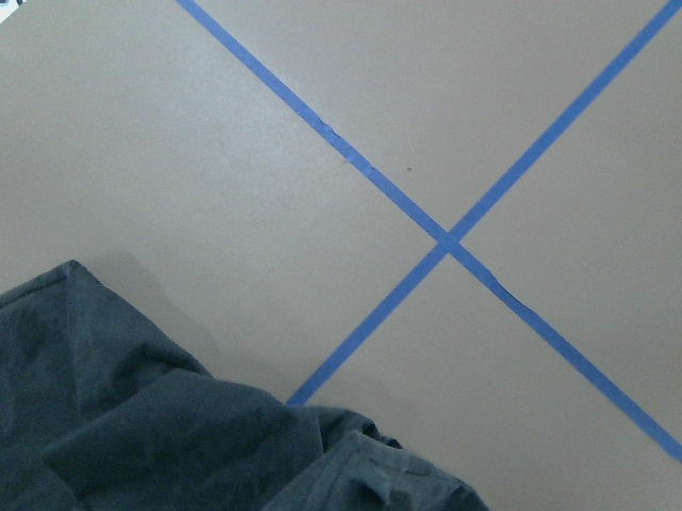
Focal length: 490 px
Question: Compute the depth of the point at (326, 400) in camera coordinates. I need it in cm. Use a full sentence.
Answer: Measured from the camera, the point at (326, 400) is 33.2 centimetres away.

Question: Of the point at (66, 324) and the point at (134, 67), which sits deeper in the scene? Use a full sentence.
Answer: Seen from the camera, of the point at (66, 324) and the point at (134, 67) the further one is the point at (134, 67).

Question: Depth difference? the point at (13, 93) vs. the point at (57, 344). I need it in cm. Use a full sentence.
Answer: From the viewpoint, the point at (13, 93) is farther than the point at (57, 344) by approximately 6.8 centimetres.

Question: Roughly how far is the point at (566, 214) from the point at (57, 344) in the actual scene in cm? Use a full sentence.
Answer: The point at (566, 214) and the point at (57, 344) are 36.4 centimetres apart.

